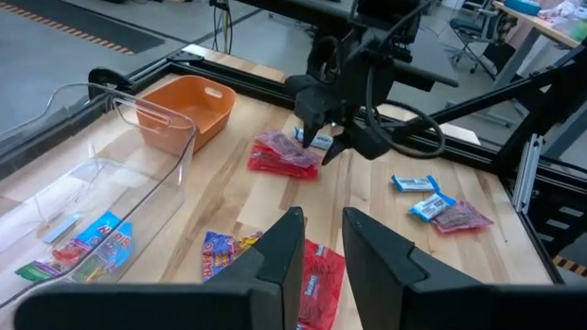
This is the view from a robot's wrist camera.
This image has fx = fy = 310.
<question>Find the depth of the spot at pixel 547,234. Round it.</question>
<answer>Roughly 26 in</answer>
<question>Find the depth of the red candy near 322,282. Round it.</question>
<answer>Roughly 14 in</answer>
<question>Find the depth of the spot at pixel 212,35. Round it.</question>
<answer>Roughly 133 in</answer>
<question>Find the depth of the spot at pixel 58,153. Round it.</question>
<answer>Roughly 16 in</answer>
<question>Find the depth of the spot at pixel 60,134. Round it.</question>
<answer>Roughly 17 in</answer>
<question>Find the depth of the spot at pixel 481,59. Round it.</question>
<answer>Roughly 166 in</answer>
